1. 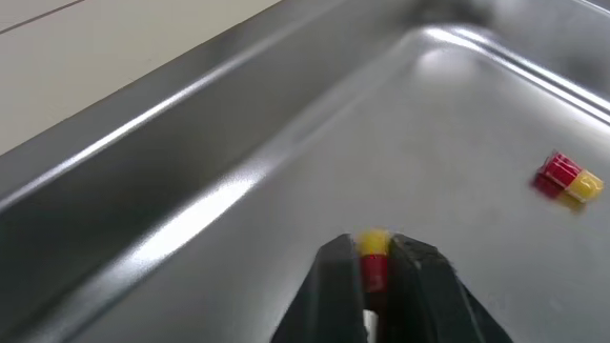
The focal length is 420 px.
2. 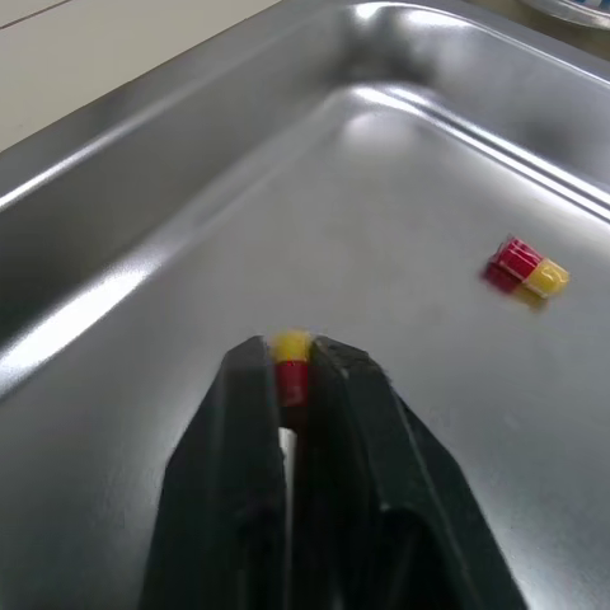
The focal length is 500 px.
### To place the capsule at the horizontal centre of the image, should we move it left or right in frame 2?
Left

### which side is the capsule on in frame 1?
Right

